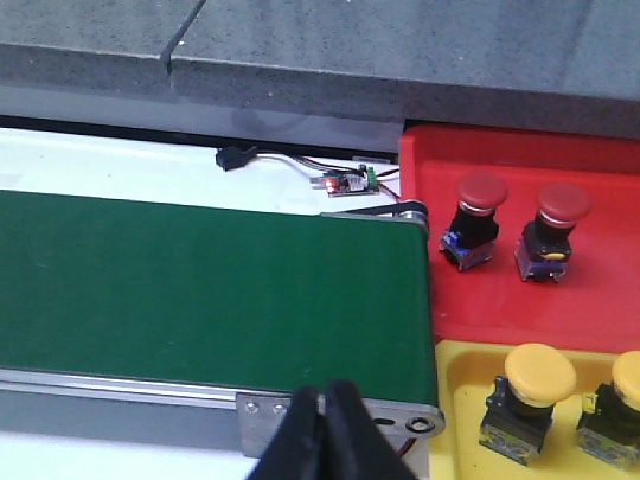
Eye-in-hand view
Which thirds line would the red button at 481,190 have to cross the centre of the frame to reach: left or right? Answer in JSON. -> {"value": "left"}
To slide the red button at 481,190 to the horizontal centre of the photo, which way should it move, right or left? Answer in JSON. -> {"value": "left"}
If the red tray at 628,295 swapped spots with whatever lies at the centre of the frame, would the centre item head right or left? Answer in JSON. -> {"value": "right"}
